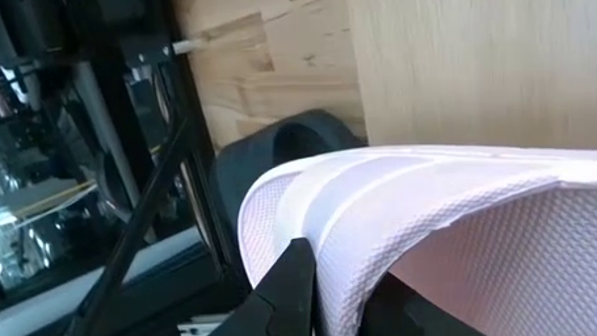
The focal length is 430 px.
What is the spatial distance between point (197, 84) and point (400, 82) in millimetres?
353

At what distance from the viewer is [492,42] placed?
0.132 m

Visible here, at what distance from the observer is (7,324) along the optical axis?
2987mm

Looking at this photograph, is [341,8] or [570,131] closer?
[570,131]

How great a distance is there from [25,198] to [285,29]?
3.553 metres

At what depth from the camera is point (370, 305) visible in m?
0.071

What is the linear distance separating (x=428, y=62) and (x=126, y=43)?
1.306 feet

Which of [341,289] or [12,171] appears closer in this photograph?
[341,289]

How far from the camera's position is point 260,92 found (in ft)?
1.192

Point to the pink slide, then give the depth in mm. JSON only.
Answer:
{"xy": [487, 276], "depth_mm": 124}

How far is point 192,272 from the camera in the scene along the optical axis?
57.9 centimetres

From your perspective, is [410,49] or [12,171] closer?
[410,49]

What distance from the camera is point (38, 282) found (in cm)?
323.3

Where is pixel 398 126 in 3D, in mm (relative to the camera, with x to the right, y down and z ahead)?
(41, -17, 176)

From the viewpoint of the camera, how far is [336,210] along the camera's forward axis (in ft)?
0.319

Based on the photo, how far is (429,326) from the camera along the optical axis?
0.207 feet

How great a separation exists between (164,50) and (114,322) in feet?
1.049

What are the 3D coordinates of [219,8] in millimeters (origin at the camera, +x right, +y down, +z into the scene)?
(-68, -137, 370)
